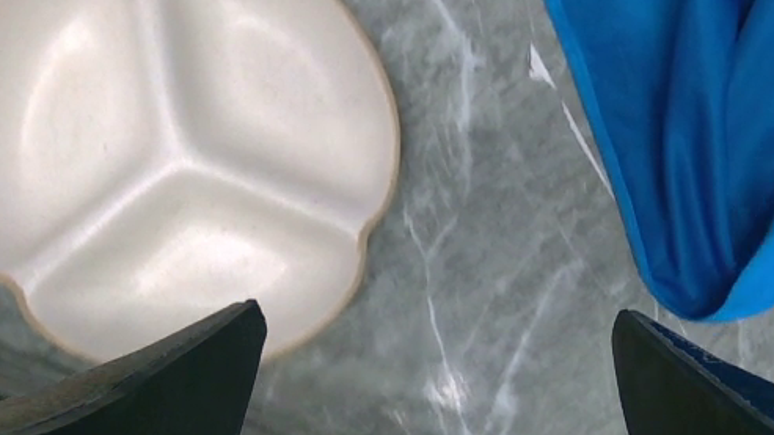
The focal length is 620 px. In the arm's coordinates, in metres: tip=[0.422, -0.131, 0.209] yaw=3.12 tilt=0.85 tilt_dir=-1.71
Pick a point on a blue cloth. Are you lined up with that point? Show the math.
Blue cloth: pixel (738, 10)
Where the gripper would land if lowered vertically: (403, 267)
Gap right in the image ~ 0.165 m
Gap up in the image ~ 0.135 m
Image right, in the arm's axes = (cos(yaw), sin(yaw)) = (cos(3.12), sin(3.12)) = (-1.000, 0.022)
Image up, in the arm's axes = (-sin(yaw), cos(yaw)) = (-0.022, -1.000)
Move = gap right * image right + gap up * image up = 0.165 * (-1.000, 0.022) + 0.135 * (-0.022, -1.000) = (-0.168, -0.131) m
Target = tip + move = (0.422, -0.131) + (-0.168, -0.131) = (0.254, -0.262) m
Length of the move = sqrt((-0.168)**2 + (-0.131)**2) = 0.213 m
Lined up (within 0.02 m)? 0.213 >= 0.02, so no
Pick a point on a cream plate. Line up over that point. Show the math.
Cream plate: pixel (181, 123)
Where the gripper would land if lowered vertically: (403, 267)
Gap right in the image ~ -0.108 m
Gap up in the image ~ 0.071 m
Image right, in the arm's axes = (cos(yaw), sin(yaw)) = (cos(3.12), sin(3.12)) = (-1.000, 0.022)
Image up, in the arm's axes = (-sin(yaw), cos(yaw)) = (-0.022, -1.000)
Move = gap right * image right + gap up * image up = -0.108 * (-1.000, 0.022) + 0.071 * (-0.022, -1.000) = (0.106, -0.073) m
Target = tip + move = (0.422, -0.131) + (0.106, -0.073) = (0.528, -0.204) m
Length of the move = sqrt(0.106**2 + (-0.073)**2) = 0.129 m
Already lined up (within 0.02 m)? 0.129 >= 0.02, so no
